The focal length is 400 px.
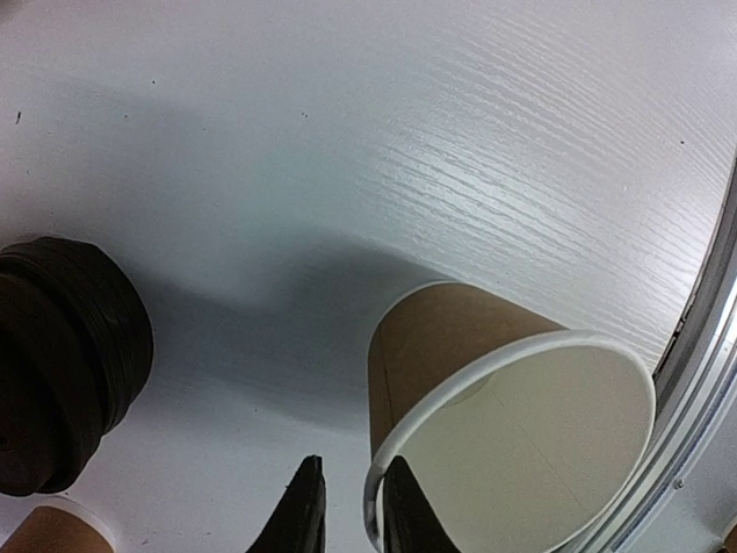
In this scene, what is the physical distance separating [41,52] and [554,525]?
0.909 ft

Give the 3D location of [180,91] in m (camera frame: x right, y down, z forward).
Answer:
(-0.074, -0.073, 0.132)

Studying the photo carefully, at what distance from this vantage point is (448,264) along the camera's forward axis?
0.166 meters

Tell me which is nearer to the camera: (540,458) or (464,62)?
(540,458)

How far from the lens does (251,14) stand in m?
0.128

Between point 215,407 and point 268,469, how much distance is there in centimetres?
4.6

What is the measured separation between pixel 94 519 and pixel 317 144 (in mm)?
264

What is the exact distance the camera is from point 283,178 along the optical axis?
148mm

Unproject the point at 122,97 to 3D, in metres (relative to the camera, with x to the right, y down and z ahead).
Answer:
(-0.101, -0.074, 0.129)

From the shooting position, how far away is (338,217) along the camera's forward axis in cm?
15.5

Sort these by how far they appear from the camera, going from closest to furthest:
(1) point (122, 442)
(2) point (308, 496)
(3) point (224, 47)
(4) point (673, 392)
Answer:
(2) point (308, 496) < (3) point (224, 47) < (1) point (122, 442) < (4) point (673, 392)

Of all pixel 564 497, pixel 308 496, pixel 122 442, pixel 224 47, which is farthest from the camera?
pixel 122 442

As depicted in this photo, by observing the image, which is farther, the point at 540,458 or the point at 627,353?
the point at 540,458

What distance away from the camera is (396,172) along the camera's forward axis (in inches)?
6.02

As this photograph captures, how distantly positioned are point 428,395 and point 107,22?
0.606 feet

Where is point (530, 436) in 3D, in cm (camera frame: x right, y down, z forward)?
(6.0, 5.9, 12.9)

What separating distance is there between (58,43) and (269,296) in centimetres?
15.4

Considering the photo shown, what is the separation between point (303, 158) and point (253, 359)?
88 millimetres

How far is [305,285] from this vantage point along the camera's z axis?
161 mm

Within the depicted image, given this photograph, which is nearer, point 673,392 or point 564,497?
point 564,497

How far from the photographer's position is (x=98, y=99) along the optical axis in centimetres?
12.7

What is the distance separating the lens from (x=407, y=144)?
0.151 metres

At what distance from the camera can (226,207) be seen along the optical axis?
0.148m
